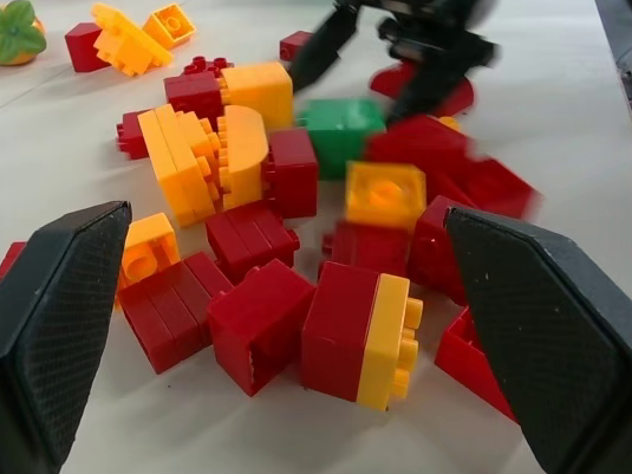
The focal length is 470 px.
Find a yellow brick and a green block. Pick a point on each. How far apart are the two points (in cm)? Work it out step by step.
Yellow brick: pixel (391, 349), depth ≈ 13.5 cm
Green block: pixel (339, 125), depth ≈ 23.5 cm
Offset across the image ≈ 7.9 cm
Depth offset = 23.5 - 13.5 = 10.0 cm
Distance = √(offset across the image² + depth offset²) = √(7.9² + 10.0²) = 12.7 cm
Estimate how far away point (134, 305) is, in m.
0.169
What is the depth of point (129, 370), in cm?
16.5
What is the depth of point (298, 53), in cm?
30.3
